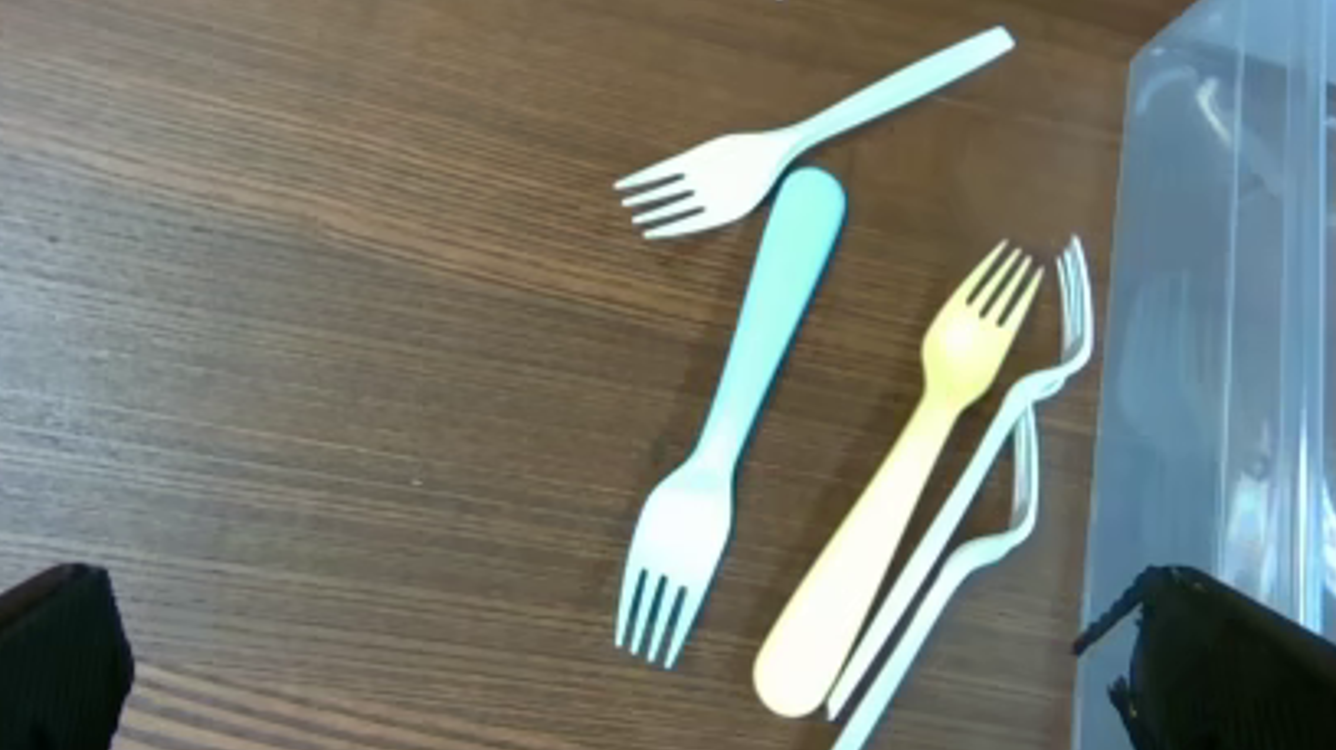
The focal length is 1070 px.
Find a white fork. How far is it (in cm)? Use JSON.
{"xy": [692, 191], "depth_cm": 33.7}
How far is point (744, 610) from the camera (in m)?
0.301
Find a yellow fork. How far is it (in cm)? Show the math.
Position in the image: (977, 322)
Endpoints: (773, 710), (1016, 249)
Apparent size = sqrt((1016 - 773)^2 + (710 - 249)^2) = 521 px
Physical size ≈ 16.5 cm
Distance from the camera = focal length * physical size / apparent size = 1070 * 16.5 / 521 = 33.9 cm
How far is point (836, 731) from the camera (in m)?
0.295
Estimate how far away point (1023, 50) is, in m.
0.379
